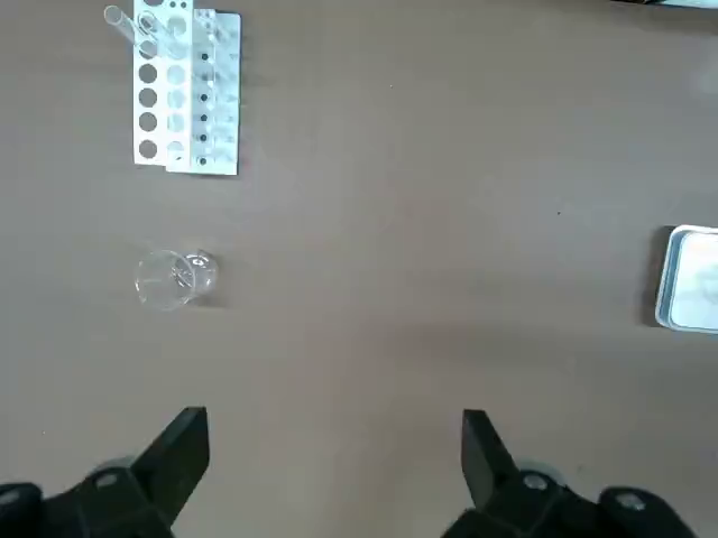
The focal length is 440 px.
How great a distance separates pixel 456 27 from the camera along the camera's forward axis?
600 millimetres

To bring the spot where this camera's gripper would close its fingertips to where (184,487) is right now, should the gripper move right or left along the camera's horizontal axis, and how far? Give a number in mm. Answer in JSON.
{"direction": "left", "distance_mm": 42}

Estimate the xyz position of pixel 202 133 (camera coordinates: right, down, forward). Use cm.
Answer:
(-22.4, -20.0, 61.4)

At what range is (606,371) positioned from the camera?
65.4 centimetres

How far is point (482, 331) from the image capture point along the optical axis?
64.8 centimetres

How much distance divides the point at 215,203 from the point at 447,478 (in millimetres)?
546

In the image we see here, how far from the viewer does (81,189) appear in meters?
0.630

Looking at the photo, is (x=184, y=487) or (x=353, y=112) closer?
(x=184, y=487)

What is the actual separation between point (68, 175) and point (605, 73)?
2.561 feet

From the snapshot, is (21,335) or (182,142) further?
(21,335)

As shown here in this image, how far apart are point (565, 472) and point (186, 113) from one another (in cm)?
74.6

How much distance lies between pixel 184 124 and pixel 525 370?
1.904 ft

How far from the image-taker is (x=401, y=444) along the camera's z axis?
2.196ft

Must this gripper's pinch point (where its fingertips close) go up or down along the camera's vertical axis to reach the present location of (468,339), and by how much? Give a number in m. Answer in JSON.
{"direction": "down", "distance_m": 0.045}

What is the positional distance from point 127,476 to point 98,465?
0.727 metres

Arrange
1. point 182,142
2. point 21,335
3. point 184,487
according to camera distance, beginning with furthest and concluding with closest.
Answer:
1. point 21,335
2. point 182,142
3. point 184,487

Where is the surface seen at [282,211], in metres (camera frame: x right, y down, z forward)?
(-0.114, -0.093, 0.631)

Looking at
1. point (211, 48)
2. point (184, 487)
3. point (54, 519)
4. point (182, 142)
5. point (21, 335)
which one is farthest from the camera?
point (21, 335)

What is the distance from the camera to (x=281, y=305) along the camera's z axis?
0.647 m

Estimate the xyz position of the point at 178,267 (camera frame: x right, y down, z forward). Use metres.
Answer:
(-0.268, -0.012, 0.639)

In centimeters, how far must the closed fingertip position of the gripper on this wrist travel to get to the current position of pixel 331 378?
51.5

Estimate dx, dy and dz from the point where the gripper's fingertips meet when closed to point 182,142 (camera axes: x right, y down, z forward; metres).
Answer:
(-0.209, -0.212, 0.371)

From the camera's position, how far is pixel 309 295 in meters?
0.645

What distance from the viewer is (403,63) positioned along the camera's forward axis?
606 millimetres

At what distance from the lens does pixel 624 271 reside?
25.06 inches

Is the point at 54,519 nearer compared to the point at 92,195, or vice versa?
the point at 54,519

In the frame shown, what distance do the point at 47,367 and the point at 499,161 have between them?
29.29 inches
